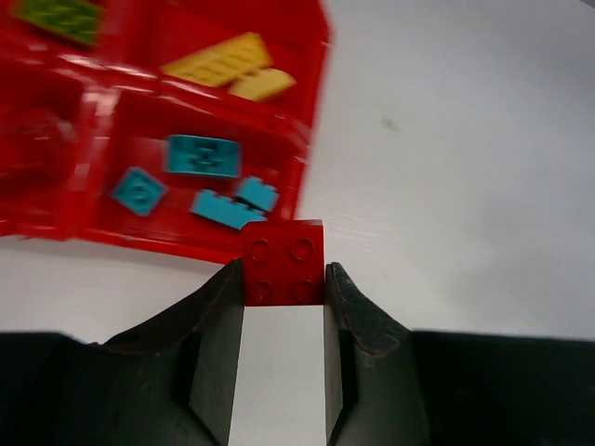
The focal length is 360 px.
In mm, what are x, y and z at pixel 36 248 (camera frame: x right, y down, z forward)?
(-218, 17, 305)

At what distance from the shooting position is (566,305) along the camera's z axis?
552 mm

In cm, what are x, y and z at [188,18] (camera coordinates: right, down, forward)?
(-9.9, -19.7, 33.7)

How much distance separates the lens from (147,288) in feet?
1.109

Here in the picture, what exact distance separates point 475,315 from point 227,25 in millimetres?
460

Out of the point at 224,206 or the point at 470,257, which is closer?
the point at 224,206

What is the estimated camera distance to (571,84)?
54.2 centimetres

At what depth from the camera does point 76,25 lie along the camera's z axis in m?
0.292

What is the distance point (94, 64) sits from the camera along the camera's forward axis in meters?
0.247

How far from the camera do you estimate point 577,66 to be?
0.546 meters

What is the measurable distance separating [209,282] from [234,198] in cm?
23.2

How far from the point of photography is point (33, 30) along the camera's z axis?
0.955 ft

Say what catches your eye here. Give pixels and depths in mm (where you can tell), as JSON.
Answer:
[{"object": "green brick", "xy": [58, 14]}, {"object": "red brick", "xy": [284, 255], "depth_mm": 138}, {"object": "red tray", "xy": [310, 111], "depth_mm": 334}]

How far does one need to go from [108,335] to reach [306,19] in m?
0.340

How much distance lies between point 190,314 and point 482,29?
0.554m

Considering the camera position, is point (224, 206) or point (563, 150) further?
point (563, 150)

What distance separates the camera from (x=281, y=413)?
38.9 cm

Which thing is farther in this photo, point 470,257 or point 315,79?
point 470,257
